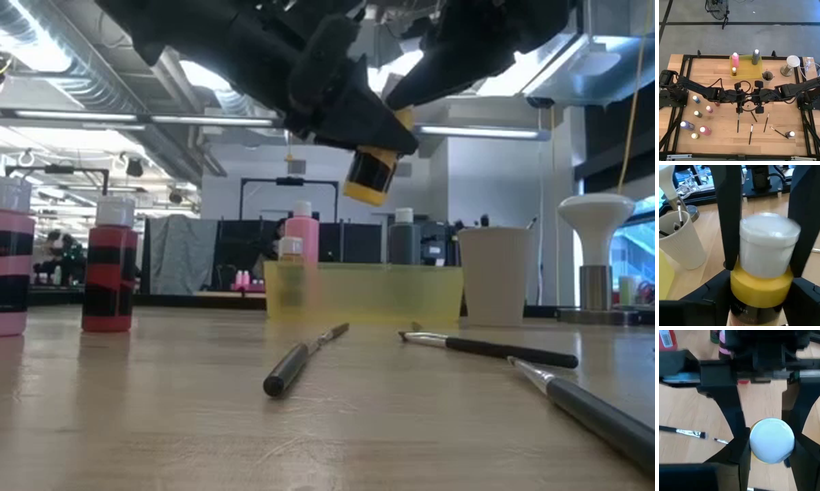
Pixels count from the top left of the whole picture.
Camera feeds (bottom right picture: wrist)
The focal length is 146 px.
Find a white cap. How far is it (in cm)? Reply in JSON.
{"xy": [772, 439], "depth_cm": 8.6}
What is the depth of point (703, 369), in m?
0.106
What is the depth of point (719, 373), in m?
0.106
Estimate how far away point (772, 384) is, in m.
0.377
